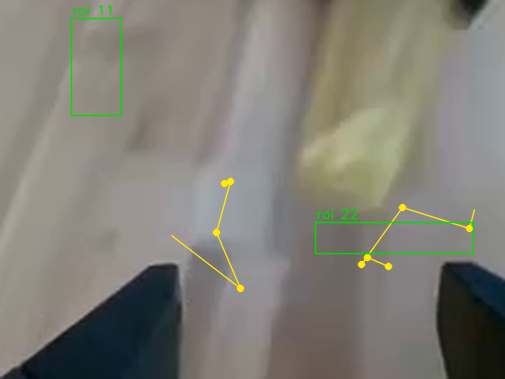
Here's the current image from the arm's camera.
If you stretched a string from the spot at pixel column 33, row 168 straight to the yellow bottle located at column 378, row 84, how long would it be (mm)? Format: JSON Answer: {"estimate_mm": 260}
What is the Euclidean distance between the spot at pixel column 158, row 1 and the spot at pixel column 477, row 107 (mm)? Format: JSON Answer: {"estimate_mm": 179}
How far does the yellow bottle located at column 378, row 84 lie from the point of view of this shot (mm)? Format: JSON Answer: {"estimate_mm": 156}
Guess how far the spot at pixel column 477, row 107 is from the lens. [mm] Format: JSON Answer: {"estimate_mm": 411}
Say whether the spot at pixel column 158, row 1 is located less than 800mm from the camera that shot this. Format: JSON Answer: {"estimate": true}
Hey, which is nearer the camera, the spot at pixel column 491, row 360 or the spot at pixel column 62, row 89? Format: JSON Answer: {"estimate": "spot at pixel column 491, row 360"}
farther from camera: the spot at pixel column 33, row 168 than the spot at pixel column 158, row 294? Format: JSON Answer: {"estimate": true}
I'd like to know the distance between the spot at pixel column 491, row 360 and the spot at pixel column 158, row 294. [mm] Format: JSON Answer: {"estimate_mm": 39}
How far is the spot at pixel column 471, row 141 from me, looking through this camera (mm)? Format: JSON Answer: {"estimate_mm": 399}
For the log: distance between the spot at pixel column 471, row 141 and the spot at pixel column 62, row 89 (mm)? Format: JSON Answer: {"estimate_mm": 208}
